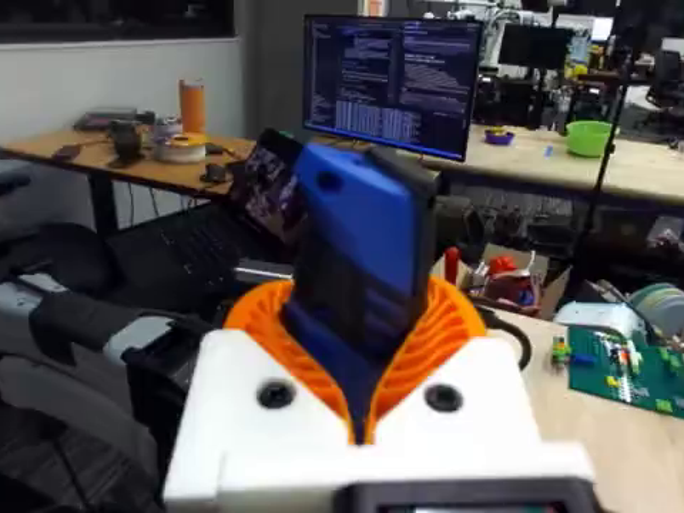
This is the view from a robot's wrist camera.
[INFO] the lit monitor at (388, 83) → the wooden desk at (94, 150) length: 108 centimetres.
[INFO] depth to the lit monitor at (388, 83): 145 centimetres.
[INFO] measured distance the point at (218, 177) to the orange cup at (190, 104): 46 centimetres.
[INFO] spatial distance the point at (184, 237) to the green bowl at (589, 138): 184 centimetres.
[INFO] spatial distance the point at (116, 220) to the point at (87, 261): 68 centimetres.
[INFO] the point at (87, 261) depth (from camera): 172 centimetres.
